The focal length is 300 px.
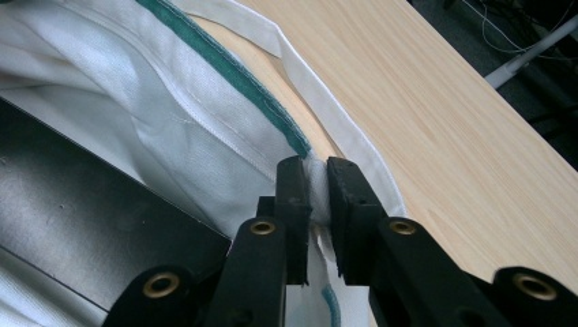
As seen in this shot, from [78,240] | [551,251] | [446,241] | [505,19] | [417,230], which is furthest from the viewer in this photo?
[505,19]

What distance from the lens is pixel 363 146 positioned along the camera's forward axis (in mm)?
238

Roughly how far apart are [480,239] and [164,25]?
0.263m

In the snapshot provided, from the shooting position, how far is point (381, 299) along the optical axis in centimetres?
6.9

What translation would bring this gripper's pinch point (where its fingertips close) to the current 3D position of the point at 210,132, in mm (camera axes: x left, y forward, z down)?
(45, 24, -20)

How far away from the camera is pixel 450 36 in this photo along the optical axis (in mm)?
1380

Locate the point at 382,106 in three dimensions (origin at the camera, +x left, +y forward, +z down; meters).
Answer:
(-0.083, 0.263, -0.050)

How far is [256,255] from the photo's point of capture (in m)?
0.061

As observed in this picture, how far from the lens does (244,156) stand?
13.5 cm

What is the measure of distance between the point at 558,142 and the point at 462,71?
1.348 m

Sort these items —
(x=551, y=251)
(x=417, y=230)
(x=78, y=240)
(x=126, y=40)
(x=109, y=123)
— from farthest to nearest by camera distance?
(x=551, y=251), (x=109, y=123), (x=126, y=40), (x=78, y=240), (x=417, y=230)

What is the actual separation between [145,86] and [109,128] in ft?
0.141

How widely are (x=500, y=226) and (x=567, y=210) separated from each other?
82mm

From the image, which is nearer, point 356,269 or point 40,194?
point 356,269

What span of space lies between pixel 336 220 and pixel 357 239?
0.039 ft

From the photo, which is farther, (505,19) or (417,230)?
(505,19)

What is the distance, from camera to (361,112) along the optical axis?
25.4 centimetres

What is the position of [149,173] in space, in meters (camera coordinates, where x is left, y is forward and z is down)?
(0.082, 0.174, 0.006)

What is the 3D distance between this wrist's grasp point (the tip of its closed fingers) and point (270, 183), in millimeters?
37

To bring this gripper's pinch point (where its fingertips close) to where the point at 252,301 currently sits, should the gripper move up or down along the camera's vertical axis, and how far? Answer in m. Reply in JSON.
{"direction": "down", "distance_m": 0.017}

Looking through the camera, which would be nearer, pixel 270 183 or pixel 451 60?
pixel 270 183

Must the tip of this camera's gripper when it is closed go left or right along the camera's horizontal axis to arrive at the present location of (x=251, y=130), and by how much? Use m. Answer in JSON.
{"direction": "left", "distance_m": 0.025}

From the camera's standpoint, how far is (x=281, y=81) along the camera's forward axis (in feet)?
0.813

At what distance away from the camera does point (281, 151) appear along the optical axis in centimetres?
12.7

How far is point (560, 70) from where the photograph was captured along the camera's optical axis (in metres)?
1.481

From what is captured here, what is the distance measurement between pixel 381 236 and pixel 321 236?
3.1 cm

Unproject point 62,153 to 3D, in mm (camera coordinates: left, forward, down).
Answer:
(100, 129, -4)
